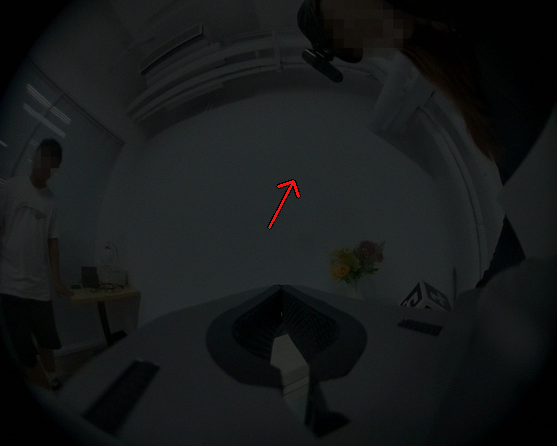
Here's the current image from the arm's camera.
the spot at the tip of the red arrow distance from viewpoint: 797 millimetres.
